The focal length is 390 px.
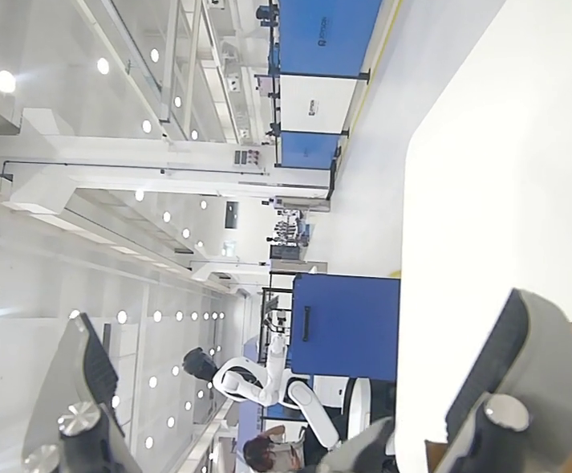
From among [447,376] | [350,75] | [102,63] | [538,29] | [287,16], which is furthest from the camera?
[102,63]

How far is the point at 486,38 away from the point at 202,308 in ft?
22.791

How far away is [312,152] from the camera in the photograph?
229.43 inches

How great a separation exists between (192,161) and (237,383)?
379.1 cm

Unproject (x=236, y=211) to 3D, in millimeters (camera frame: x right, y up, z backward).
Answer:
(-761, 412, -6705)

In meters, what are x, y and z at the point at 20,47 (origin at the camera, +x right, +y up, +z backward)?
(-2.941, 2.116, -4.414)

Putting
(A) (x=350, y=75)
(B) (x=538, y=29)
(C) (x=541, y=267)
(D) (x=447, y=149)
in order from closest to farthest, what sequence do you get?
1. (C) (x=541, y=267)
2. (B) (x=538, y=29)
3. (D) (x=447, y=149)
4. (A) (x=350, y=75)

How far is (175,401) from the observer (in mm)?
6606

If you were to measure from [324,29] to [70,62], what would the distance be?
3280mm

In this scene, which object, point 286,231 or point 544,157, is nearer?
point 544,157

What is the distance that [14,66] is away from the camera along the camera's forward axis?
443.9cm

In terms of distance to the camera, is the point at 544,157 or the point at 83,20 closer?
the point at 544,157

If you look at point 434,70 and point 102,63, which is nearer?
point 434,70

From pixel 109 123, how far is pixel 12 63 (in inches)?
66.11

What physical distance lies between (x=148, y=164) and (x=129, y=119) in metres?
1.476

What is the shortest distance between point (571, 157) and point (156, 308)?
7.161m

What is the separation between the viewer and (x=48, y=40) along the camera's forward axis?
15.429ft

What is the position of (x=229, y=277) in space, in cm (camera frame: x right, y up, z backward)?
(-91.7, -72.0, -683.3)

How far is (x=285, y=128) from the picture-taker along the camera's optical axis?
5455mm

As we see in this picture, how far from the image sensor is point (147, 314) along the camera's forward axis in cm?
678.7

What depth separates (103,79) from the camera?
18.701 feet

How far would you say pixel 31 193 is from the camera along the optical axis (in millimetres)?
4782

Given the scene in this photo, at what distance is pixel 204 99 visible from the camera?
265.29 inches
